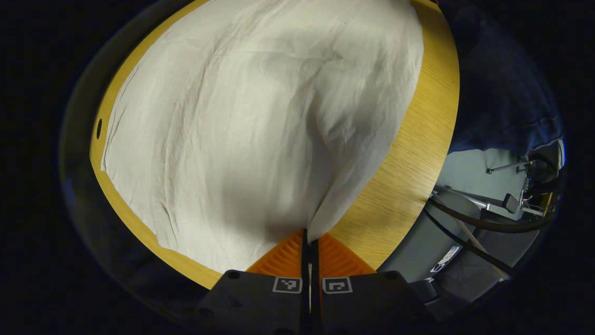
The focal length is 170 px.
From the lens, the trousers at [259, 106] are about 11.8 centimeters away.
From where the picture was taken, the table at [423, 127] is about 11.2 centimeters away.
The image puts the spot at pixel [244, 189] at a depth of 13.1 centimeters.
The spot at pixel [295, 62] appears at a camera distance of 10.9 centimeters.
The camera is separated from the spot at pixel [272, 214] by 13.4 centimeters.
